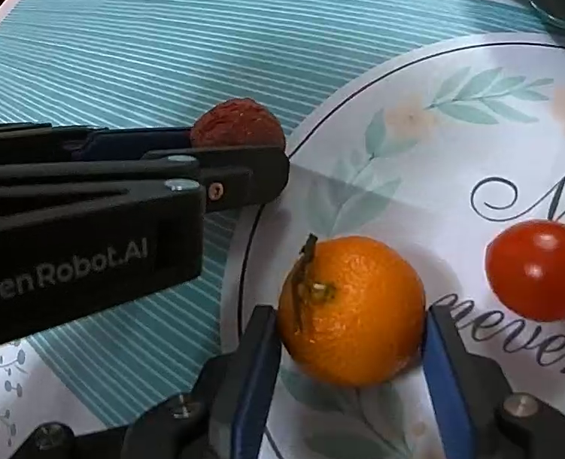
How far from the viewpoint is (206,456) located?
2.89 inches

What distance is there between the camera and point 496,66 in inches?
6.09

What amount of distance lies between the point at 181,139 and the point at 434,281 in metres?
0.098

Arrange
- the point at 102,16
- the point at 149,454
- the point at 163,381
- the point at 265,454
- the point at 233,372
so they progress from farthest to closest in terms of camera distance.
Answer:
the point at 102,16 → the point at 163,381 → the point at 265,454 → the point at 233,372 → the point at 149,454

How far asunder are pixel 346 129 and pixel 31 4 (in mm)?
370

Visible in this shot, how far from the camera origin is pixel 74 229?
2.61 inches

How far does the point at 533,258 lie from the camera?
10.3cm

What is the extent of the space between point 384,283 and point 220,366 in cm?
4.3

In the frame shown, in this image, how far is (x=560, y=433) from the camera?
6.4 centimetres

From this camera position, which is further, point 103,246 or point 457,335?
point 457,335

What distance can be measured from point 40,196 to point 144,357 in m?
0.095

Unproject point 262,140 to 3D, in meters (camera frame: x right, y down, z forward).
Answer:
(-0.007, -0.029, 0.150)

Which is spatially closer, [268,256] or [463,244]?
[463,244]

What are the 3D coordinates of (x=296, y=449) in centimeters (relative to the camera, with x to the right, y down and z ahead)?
(0.2, 6.5, 12.4)

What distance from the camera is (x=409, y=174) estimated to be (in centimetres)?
14.9

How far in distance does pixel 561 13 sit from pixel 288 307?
0.461ft

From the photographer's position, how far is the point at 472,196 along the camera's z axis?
0.452ft

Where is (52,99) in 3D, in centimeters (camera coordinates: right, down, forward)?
(-14.4, -7.6, 25.0)

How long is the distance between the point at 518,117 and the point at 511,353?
83mm

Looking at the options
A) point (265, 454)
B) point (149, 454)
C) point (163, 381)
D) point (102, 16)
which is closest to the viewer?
point (149, 454)

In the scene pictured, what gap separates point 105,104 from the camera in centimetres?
22.4

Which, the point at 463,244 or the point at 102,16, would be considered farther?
the point at 102,16

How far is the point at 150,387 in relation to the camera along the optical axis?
0.148m
